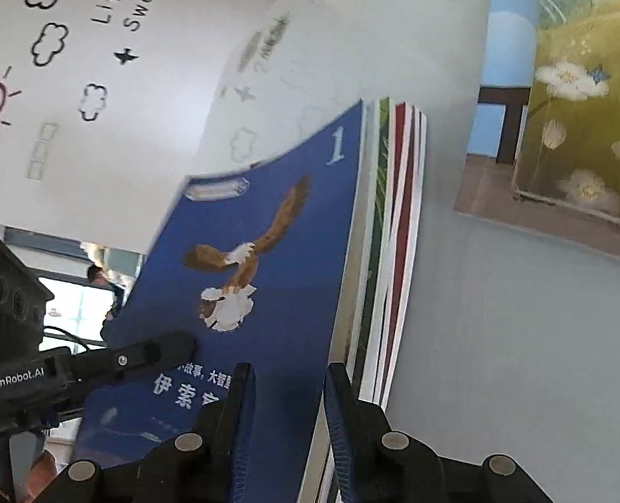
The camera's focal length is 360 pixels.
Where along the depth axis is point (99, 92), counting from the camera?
120.5 centimeters
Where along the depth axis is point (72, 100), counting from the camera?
114.7 centimeters
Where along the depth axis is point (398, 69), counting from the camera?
20.3 centimeters
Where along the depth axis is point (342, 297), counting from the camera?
13.3 centimeters
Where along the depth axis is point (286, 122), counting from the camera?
32.5 centimeters
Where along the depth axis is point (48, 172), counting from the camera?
112.4 centimeters
